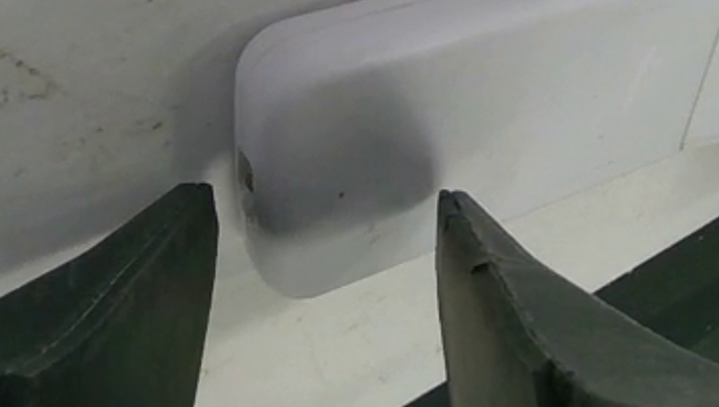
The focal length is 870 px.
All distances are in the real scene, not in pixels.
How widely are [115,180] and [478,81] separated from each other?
0.063m

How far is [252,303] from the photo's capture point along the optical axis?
0.184m

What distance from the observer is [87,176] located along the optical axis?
142 mm

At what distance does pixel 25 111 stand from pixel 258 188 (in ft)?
0.123

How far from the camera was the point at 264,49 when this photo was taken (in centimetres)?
13.1

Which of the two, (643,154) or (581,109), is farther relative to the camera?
(643,154)

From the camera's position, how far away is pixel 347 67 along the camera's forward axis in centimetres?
13.1

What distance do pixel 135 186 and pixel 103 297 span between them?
0.056 metres

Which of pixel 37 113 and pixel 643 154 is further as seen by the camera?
pixel 643 154

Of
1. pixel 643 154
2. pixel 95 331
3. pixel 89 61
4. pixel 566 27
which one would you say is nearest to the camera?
pixel 95 331

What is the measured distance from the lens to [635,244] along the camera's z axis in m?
0.253

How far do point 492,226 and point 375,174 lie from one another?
3.2 centimetres

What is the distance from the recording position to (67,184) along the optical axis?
0.460ft

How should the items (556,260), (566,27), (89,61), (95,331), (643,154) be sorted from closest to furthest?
(95,331), (89,61), (566,27), (643,154), (556,260)

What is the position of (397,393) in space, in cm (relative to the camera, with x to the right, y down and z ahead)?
(1.0, 5.0, 23.8)

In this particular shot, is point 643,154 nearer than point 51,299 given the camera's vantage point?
No

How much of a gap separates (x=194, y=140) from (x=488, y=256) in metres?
0.062

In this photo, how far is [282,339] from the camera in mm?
197

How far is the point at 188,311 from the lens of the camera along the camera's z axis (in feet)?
0.410

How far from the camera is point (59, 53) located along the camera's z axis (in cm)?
12.5

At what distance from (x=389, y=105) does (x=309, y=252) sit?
0.102ft

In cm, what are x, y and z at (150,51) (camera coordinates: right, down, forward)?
(-3.2, -2.3, 13.2)

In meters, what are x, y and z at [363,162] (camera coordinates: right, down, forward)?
(0.001, -0.007, 0.145)
